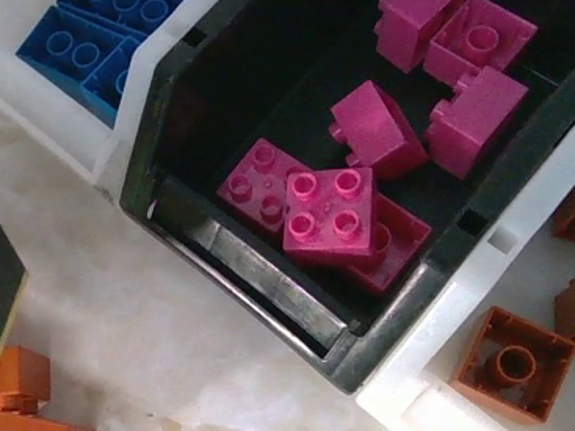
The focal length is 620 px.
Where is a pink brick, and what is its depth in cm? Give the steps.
Location: (372, 124)
Endpoints: (349, 94), (398, 176)
Apparent size = √((398 - 349)² + (176 - 94)²) = 96 px
Real size ≈ 3.9 cm
Depth = focal length × real size / apparent size = 620 × 3.9 / 96 = 25.2 cm
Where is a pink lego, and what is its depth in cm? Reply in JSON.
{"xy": [414, 13], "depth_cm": 25.4}
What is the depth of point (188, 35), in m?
0.215
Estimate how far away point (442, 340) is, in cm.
18.7
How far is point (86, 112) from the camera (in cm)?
25.5
